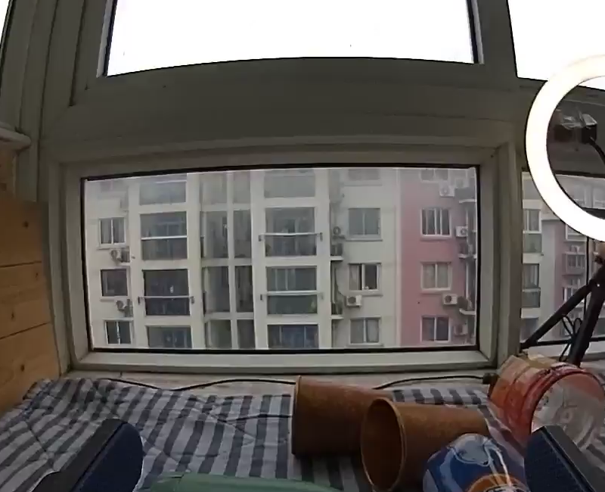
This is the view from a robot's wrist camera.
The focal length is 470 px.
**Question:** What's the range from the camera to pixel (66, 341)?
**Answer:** 67.5 cm

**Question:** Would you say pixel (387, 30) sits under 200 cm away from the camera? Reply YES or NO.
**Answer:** YES

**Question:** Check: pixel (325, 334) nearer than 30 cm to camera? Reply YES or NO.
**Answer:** NO

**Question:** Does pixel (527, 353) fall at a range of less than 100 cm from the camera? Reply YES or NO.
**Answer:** YES

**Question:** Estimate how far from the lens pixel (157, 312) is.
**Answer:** 73.0 cm

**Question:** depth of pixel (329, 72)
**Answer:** 63.6 cm

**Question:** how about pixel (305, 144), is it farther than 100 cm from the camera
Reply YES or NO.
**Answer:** NO

